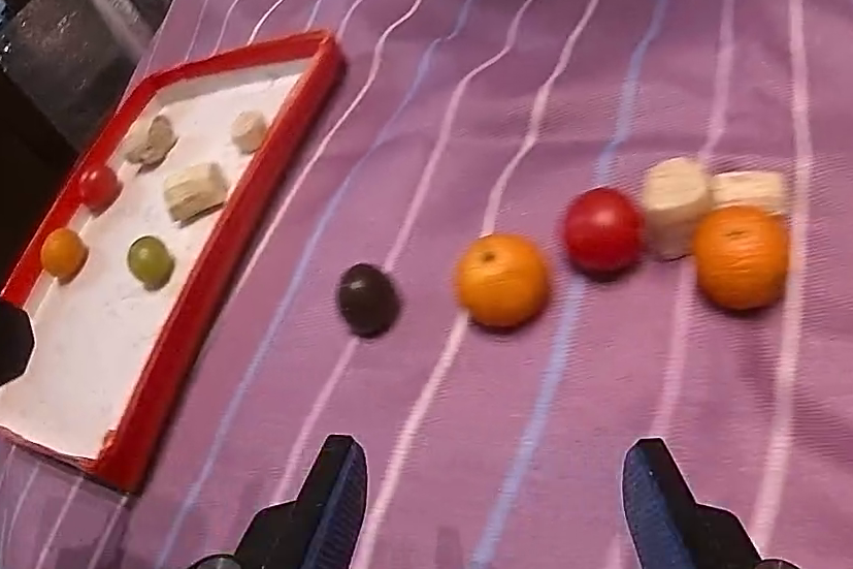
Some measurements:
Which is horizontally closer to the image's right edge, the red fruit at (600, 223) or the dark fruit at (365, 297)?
the red fruit
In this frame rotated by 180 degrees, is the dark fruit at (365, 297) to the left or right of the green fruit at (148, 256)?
left
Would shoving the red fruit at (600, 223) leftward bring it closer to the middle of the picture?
yes
